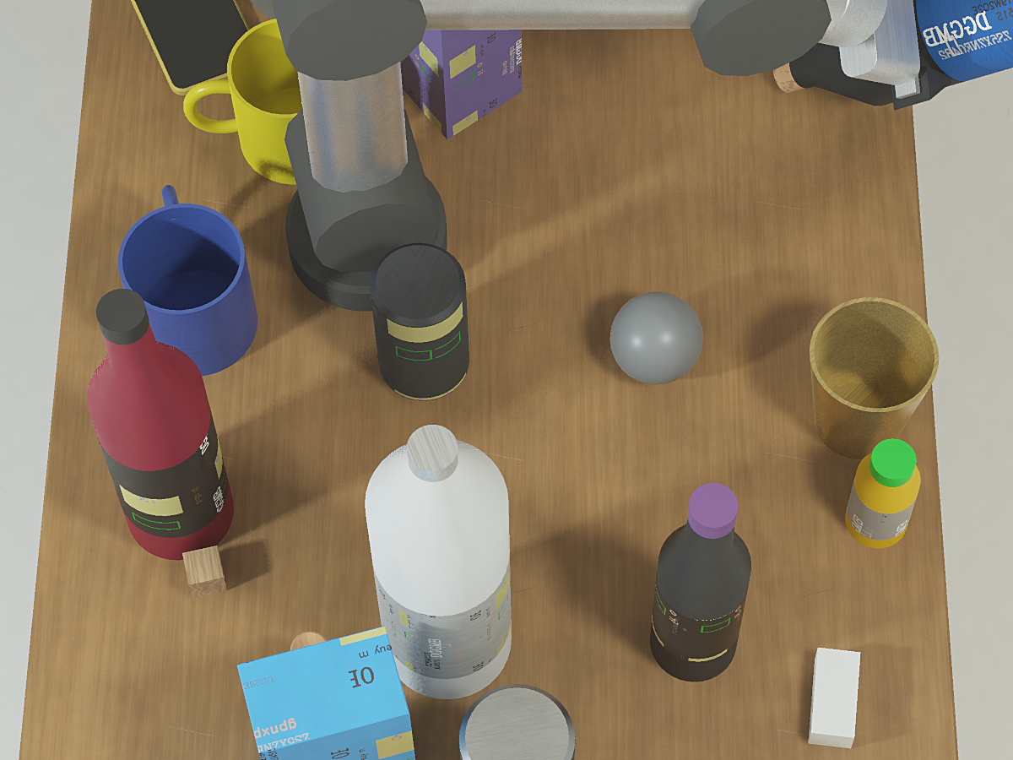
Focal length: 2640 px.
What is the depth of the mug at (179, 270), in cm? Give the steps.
True size: about 11.9 cm
Edge pixels: (128, 231), (256, 328)
Size in the image = sqrt((256 - 128)^2 + (328 - 231)^2) = 161 px
Distance = focal length * true size / size in the image = 2640 * 11.9 / 161 = 195.1 cm
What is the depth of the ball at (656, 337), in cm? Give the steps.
True size: about 6.5 cm
Edge pixels: (656, 291), (656, 383)
Size in the image = 383 - 291 = 92 px
Distance = focal length * true size / size in the image = 2640 * 6.5 / 92 = 186.5 cm
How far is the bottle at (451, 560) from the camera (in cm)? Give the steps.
True size: about 8.5 cm
Edge pixels: (373, 567), (509, 556)
Size in the image = sqrt((509 - 373)^2 + (567 - 556)^2) = 136 px
Distance = focal length * true size / size in the image = 2640 * 8.5 / 136 = 165.0 cm
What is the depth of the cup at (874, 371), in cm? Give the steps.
True size: about 10.1 cm
Edge pixels: (869, 297), (880, 441)
Size in the image = sqrt((880 - 869)^2 + (441 - 297)^2) = 144 px
Distance = focal length * true size / size in the image = 2640 * 10.1 / 144 = 185.2 cm
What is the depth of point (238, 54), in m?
1.94
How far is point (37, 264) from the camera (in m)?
2.70
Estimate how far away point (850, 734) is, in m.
1.77
